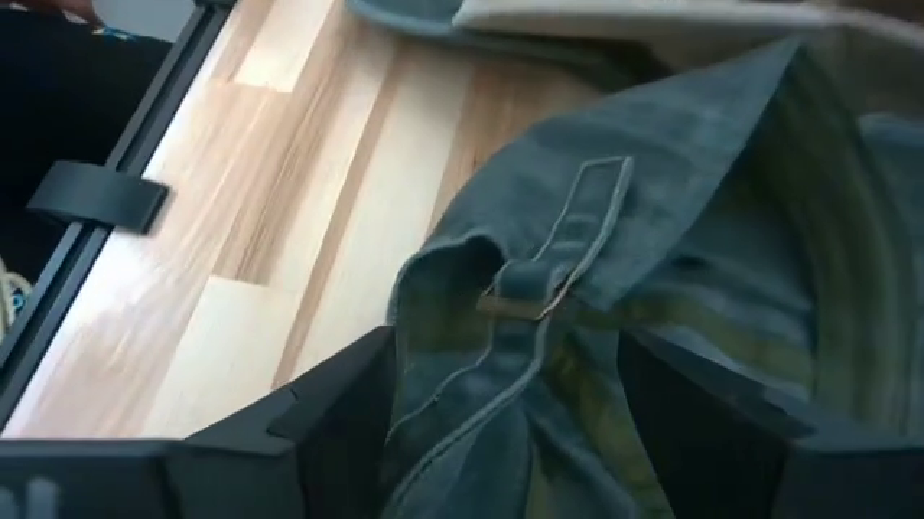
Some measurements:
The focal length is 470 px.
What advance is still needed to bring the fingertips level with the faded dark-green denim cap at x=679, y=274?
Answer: 84 millimeters.
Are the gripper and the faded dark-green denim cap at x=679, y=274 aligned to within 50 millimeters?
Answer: No.
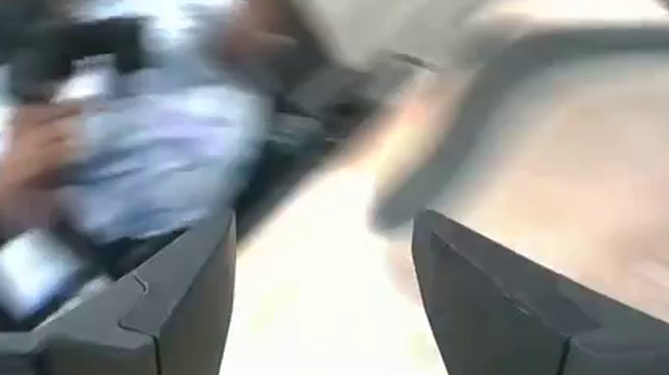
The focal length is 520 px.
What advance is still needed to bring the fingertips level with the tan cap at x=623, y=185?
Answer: 140 millimeters.
